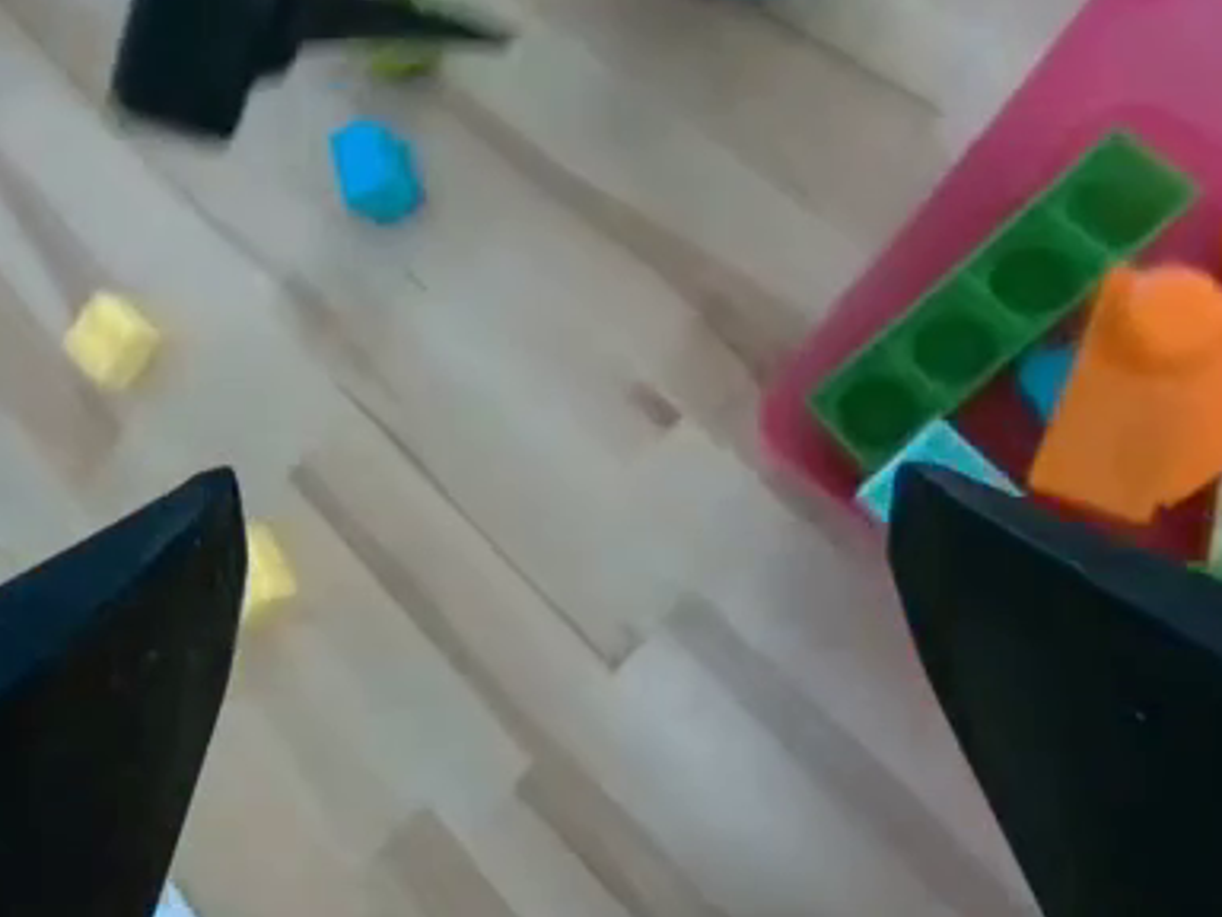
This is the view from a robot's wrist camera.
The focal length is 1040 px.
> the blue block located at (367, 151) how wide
3 cm
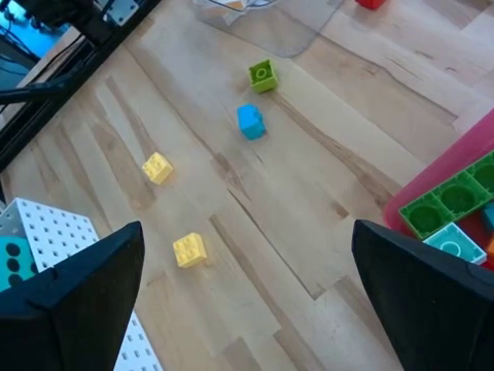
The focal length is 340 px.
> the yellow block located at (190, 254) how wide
4 cm
